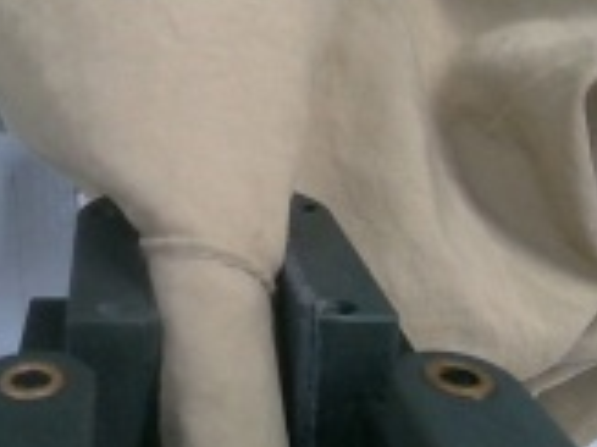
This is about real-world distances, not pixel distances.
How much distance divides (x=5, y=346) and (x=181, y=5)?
0.206 metres

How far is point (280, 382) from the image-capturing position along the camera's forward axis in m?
0.086

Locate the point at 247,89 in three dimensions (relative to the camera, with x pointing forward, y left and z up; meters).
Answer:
(0.095, 0.006, 0.016)

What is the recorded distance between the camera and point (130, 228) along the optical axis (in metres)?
0.094

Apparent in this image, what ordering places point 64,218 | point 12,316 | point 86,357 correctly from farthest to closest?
point 64,218
point 12,316
point 86,357

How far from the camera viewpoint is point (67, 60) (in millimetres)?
89

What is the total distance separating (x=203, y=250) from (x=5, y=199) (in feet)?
0.828

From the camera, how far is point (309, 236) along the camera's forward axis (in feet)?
0.315

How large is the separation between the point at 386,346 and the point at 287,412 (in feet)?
0.045

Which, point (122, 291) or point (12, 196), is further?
point (12, 196)

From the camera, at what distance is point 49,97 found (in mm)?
90

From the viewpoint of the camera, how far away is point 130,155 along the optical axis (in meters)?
0.088

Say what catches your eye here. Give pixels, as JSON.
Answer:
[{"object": "cloth", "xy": [481, 45]}]

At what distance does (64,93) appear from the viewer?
0.089m

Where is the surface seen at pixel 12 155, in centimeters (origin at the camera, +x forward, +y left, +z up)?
(33.2, 12.5, 3.0)

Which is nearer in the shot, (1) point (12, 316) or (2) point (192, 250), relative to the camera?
(2) point (192, 250)

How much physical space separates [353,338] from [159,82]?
36mm

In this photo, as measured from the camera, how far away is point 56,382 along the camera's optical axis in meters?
0.069
